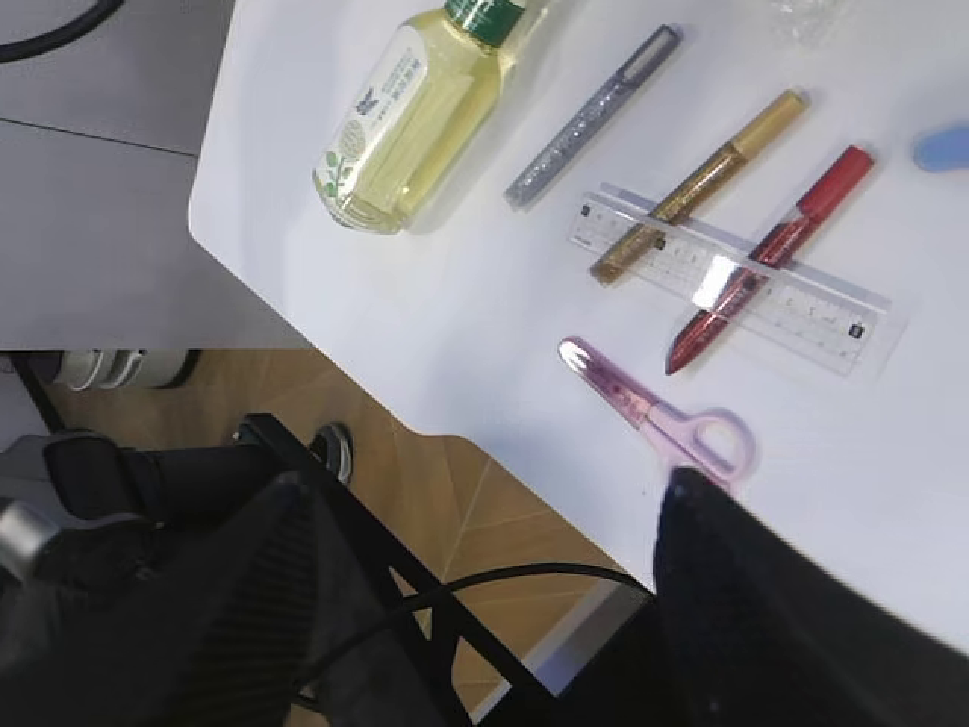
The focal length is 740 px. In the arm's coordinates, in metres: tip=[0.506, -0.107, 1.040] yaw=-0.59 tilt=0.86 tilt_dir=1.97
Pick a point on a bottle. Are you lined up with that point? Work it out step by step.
Bottle: pixel (432, 91)
Going straight down, the gripper lands at: (898, 395)
Offset right in the image ≈ -0.233 m
Offset up in the image ≈ 0.168 m
Image right, in the arm's axes = (cos(yaw), sin(yaw)) = (cos(-0.59), sin(-0.59)) = (0.831, -0.556)
Image up, in the arm's axes = (-sin(yaw), cos(yaw)) = (0.556, 0.831)
Move = offset right × image right + offset up × image up = -0.233 × (0.831, -0.556) + 0.168 × (0.556, 0.831) = (-0.100, 0.269) m
New position = tip + move = (0.506, -0.107) + (-0.100, 0.269) = (0.406, 0.162) m
Length of the move = √((-0.100)² + 0.269²) = 0.287 m
Lined up (within 0.02 m)? 0.287 ≥ 0.02, so no
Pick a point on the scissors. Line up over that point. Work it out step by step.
Scissors: pixel (674, 432)
Going straight down, the gripper lands at: (898, 395)
Offset right in the image ≈ -0.101 m
Offset up in the image ≈ -0.024 m
Image right, in the arm's axes = (cos(yaw), sin(yaw)) = (cos(-0.59), sin(-0.59)) = (0.831, -0.556)
Image up, in the arm's axes = (-sin(yaw), cos(yaw)) = (0.556, 0.831)
Move = offset right × image right + offset up × image up = -0.101 × (0.831, -0.556) + (-0.024) × (0.556, 0.831) = (-0.097, 0.036) m
New position = tip + move = (0.506, -0.107) + (-0.097, 0.036) = (0.409, -0.071) m
Length of the move = √((-0.097)² + 0.036²) = 0.103 m
Lined up before moving (within 0.02 m)? 0.103 ≥ 0.02, so no
